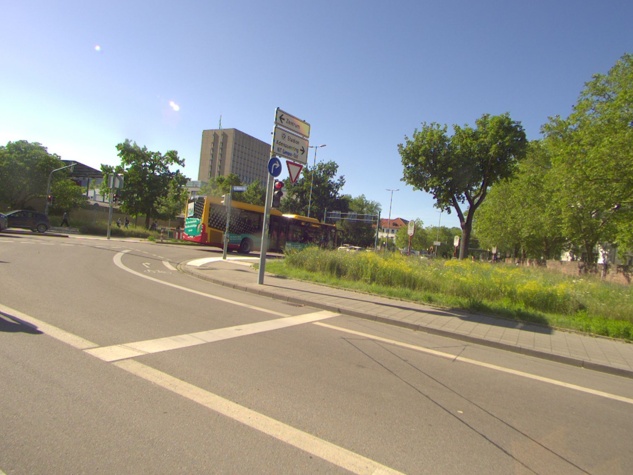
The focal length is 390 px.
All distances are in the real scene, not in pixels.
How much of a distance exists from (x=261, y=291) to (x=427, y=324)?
458 centimetres

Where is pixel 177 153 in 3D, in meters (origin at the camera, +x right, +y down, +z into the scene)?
(-19.56, -11.37, 54.61)

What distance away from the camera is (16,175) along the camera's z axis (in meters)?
35.9

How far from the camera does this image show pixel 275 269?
15.5 meters

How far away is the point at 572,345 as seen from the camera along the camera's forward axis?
8415mm

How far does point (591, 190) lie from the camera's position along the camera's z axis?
37.5m

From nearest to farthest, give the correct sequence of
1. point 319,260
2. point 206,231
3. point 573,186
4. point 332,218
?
point 319,260 → point 206,231 → point 573,186 → point 332,218

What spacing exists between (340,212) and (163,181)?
107 feet

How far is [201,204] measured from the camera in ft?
74.9

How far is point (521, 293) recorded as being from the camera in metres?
11.7

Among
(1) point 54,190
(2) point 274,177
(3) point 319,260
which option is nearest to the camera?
(2) point 274,177

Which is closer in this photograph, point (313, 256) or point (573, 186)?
point (313, 256)

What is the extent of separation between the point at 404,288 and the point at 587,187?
33.1 metres

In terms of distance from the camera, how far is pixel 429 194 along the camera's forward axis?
26200mm

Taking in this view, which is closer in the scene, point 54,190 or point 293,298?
point 293,298

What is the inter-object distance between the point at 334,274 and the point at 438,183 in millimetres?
13353

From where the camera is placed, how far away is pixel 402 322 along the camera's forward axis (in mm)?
8860

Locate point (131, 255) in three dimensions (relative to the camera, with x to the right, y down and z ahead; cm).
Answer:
(-791, 76, 1644)

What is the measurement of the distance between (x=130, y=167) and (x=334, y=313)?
54.5 m

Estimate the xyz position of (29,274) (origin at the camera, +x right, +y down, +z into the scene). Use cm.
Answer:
(-699, 87, 930)

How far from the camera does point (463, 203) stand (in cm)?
2589

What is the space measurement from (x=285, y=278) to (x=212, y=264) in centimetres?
421

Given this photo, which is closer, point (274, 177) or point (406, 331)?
point (406, 331)
